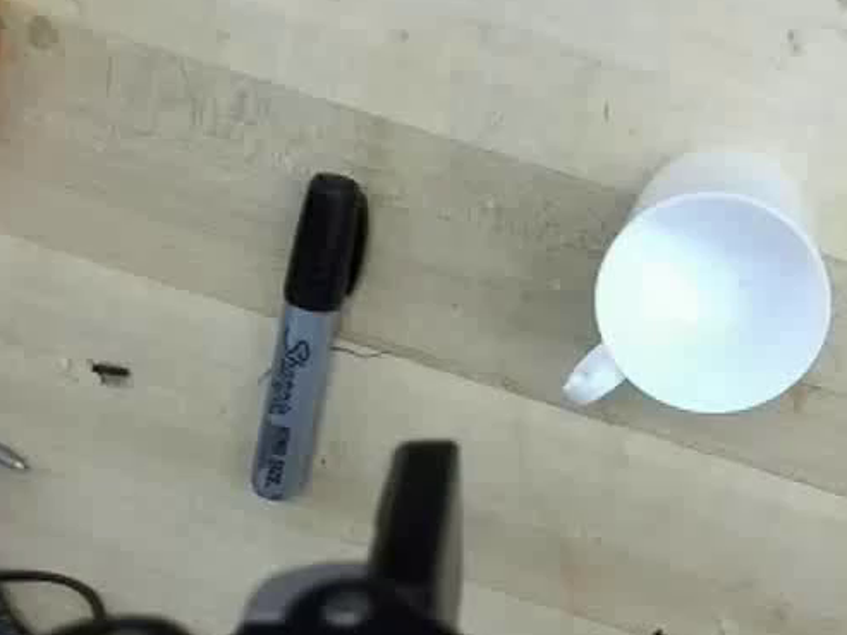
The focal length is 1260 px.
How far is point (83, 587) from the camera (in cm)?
57.1
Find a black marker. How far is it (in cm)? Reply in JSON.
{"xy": [334, 210], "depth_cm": 46.3}
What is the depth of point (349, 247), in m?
0.474
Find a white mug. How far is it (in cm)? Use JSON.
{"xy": [717, 304], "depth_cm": 39.3}
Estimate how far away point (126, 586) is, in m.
0.568
